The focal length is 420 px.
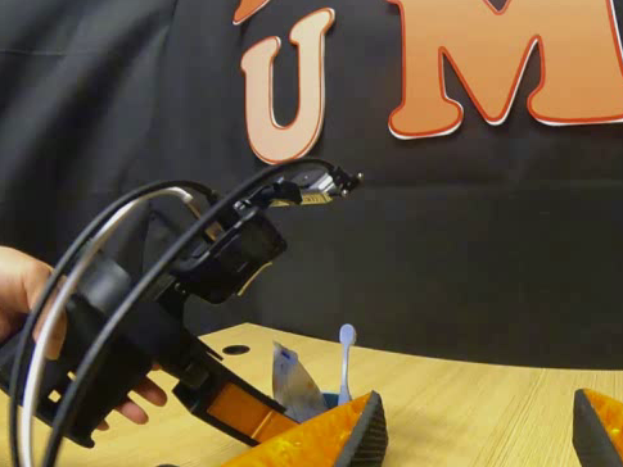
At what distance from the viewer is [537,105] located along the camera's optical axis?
423 millimetres

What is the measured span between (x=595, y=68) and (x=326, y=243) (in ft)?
1.694

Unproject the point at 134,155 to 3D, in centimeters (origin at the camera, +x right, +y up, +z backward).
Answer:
(-49.4, 21.6, -101.7)

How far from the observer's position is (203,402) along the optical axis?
273 millimetres

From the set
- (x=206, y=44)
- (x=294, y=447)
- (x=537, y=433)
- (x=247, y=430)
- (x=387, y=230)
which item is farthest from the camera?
(x=206, y=44)

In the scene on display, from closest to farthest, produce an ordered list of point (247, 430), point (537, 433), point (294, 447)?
point (294, 447), point (247, 430), point (537, 433)

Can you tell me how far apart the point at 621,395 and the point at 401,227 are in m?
0.411

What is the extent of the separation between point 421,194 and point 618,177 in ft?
0.895

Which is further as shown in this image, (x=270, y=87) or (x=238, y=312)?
(x=238, y=312)

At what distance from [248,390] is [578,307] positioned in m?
0.419

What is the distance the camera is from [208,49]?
2.972 feet

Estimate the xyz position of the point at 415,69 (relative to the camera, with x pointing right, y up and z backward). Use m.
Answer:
(0.134, 0.267, -0.536)

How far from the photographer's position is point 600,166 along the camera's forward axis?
38.6 cm

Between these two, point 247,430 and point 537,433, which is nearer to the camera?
point 247,430

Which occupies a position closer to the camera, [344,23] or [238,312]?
[344,23]

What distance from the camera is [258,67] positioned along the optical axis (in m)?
0.793

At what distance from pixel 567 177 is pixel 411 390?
383 mm

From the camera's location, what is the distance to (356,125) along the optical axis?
62.8cm

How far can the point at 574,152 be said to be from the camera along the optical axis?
0.405 metres

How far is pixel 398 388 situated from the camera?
0.530 m

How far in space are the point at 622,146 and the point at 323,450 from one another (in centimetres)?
46.9

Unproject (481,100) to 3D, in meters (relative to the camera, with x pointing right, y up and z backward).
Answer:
(0.209, 0.199, -0.475)

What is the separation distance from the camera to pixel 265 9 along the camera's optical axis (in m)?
0.783
